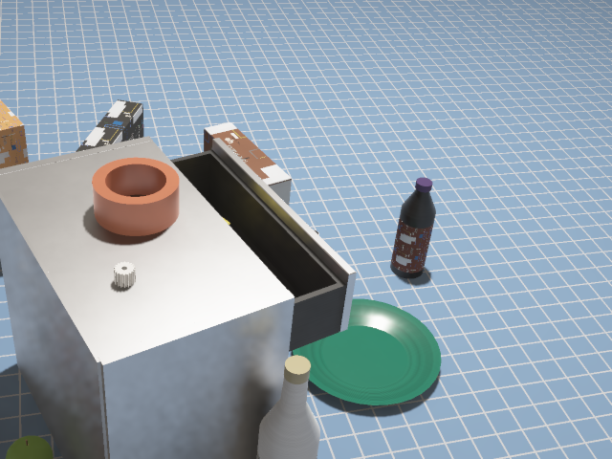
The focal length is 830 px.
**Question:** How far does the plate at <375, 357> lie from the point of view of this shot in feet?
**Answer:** About 4.6 feet from the camera.

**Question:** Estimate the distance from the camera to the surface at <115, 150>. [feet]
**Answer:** Close to 3.9 feet.

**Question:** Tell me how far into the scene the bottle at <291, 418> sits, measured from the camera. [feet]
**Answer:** It's roughly 3.2 feet from the lens.

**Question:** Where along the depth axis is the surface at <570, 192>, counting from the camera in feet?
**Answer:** Somewhere near 6.2 feet.

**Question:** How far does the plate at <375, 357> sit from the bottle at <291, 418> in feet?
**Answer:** They're about 1.4 feet apart.

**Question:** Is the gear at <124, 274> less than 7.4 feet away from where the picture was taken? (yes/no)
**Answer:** yes

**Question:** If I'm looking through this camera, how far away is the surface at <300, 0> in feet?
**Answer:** It's 8.9 feet away.

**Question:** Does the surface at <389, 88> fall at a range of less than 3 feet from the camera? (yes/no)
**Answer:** no

